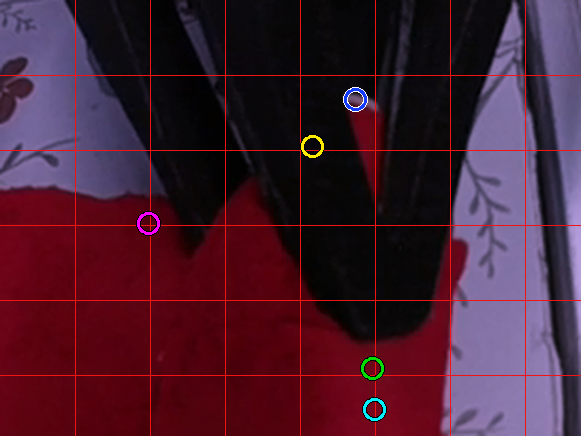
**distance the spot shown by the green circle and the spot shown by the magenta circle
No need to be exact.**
Approximately 2 inches

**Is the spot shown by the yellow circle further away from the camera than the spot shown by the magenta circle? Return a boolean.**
False

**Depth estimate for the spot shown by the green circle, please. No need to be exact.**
Approximately 3 inches

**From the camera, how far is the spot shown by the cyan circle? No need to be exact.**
Approximately 3 inches

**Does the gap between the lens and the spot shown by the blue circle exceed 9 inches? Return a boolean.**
False

